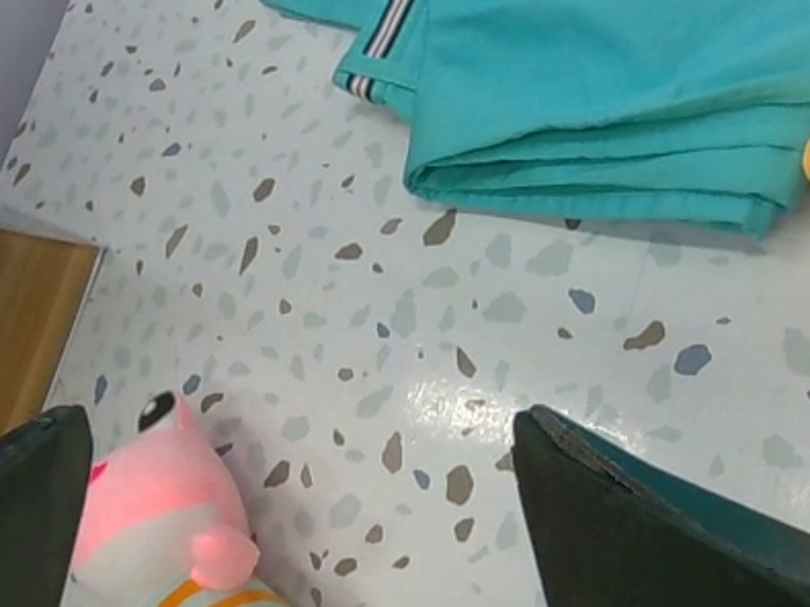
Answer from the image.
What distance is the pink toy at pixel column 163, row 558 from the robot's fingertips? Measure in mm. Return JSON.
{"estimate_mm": 260}
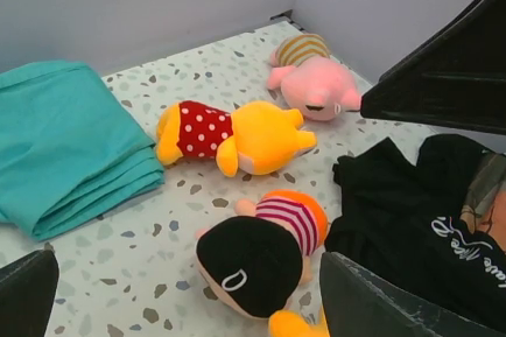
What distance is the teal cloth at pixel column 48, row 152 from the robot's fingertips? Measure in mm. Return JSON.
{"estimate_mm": 440}
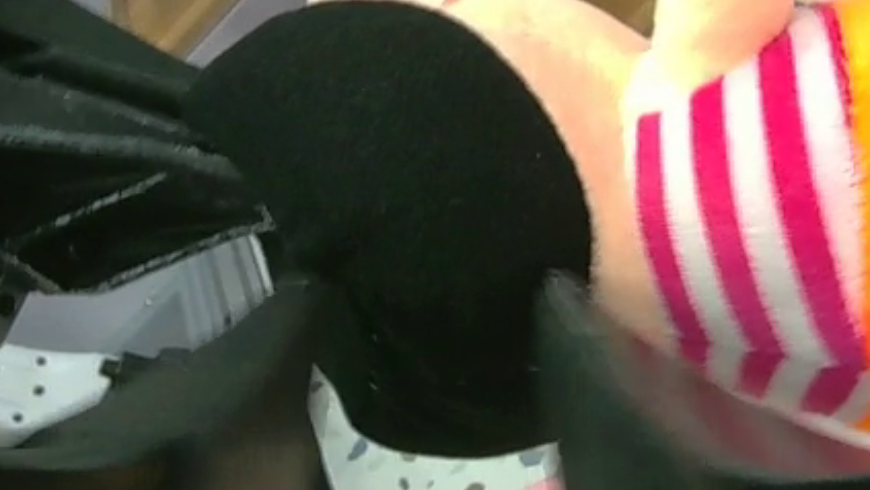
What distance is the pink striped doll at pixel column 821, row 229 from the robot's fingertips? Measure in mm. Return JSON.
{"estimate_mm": 67}
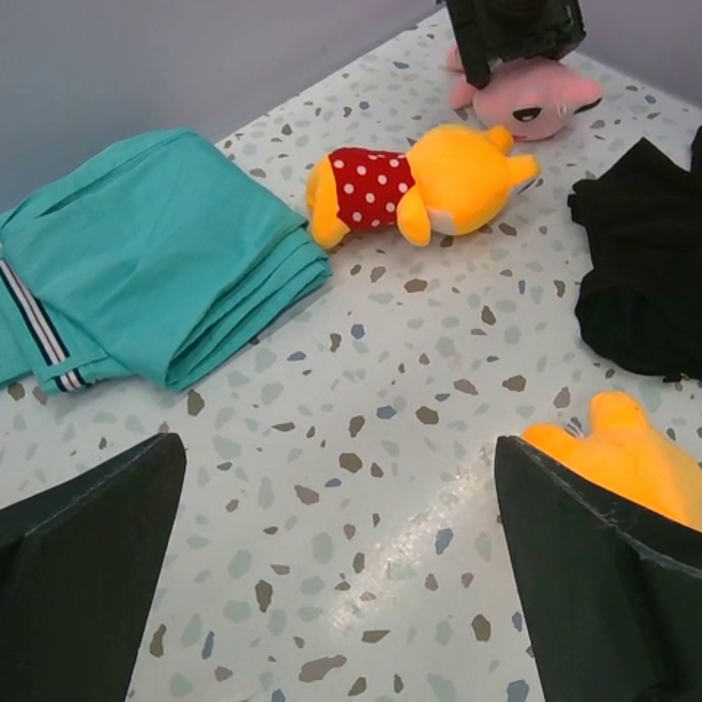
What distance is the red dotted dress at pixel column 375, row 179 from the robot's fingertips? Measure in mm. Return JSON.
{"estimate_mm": 388}
